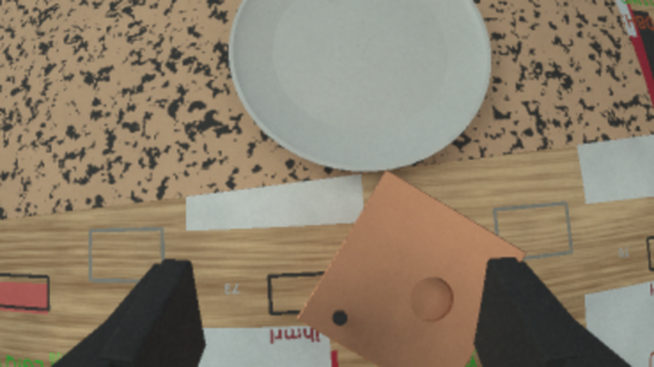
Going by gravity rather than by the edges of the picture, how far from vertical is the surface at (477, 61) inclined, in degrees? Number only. 67
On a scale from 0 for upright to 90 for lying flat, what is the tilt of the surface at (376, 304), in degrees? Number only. 90
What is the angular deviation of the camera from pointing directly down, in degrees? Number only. 11
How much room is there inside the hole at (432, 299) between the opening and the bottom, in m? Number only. 0.005
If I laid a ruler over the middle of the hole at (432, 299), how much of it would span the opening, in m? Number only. 0.016
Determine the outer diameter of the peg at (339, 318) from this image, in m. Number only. 0.005
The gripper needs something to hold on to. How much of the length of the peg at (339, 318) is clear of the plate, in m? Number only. 0.007
